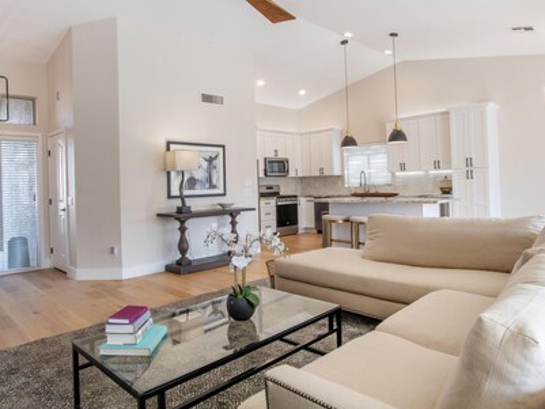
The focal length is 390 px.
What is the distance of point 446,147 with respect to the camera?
291 inches

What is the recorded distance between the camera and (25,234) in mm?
5407

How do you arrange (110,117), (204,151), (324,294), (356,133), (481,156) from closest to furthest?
(324,294) → (110,117) → (204,151) → (481,156) → (356,133)

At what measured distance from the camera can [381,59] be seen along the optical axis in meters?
7.64

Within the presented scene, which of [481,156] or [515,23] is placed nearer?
[515,23]

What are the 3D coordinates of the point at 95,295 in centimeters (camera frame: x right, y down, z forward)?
(-192, 98, 413)

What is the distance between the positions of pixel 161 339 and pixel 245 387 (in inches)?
23.4

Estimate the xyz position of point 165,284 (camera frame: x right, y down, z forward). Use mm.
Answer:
(-1273, 932, 4548)

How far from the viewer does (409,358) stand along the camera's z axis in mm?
1709

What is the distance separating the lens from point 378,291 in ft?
9.83

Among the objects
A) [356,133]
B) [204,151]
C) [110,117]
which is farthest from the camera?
[356,133]

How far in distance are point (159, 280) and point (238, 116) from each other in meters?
2.92

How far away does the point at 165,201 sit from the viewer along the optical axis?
5263 millimetres

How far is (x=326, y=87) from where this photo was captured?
885 centimetres

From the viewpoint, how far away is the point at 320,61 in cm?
742

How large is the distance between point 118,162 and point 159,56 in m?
1.59

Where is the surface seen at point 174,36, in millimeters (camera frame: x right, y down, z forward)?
(-1393, -2387, 5285)

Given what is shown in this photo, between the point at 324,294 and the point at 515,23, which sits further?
the point at 515,23

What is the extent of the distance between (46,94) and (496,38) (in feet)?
21.6

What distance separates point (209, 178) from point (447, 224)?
3452mm

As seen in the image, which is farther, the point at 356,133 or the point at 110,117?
the point at 356,133

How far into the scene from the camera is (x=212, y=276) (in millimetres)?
4934

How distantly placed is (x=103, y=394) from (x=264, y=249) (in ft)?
15.9
